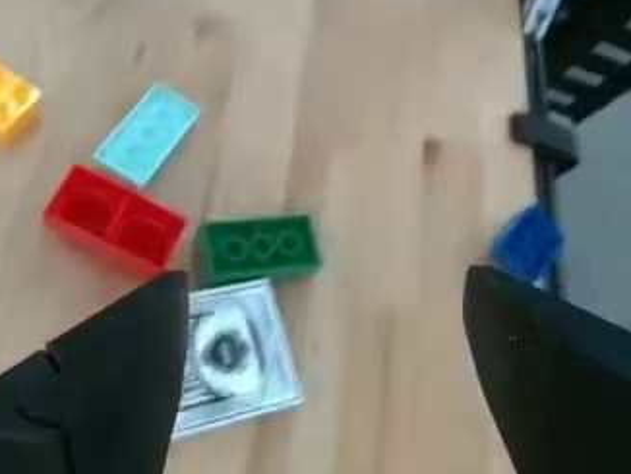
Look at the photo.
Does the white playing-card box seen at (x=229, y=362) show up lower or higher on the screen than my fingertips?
lower
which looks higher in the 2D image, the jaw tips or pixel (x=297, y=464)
the jaw tips
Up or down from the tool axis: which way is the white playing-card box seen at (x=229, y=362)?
down
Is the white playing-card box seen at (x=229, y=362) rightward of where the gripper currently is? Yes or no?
no
